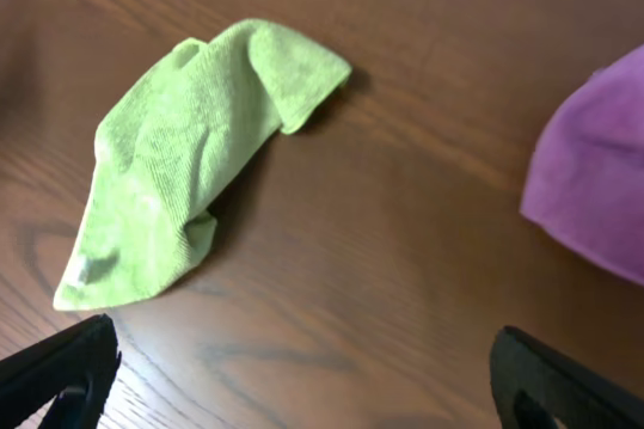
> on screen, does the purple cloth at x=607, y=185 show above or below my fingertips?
Above.
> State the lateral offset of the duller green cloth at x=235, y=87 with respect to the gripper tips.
5 centimetres left.
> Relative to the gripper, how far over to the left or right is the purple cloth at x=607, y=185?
22 centimetres right.
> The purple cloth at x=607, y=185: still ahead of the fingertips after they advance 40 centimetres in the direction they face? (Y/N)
N.
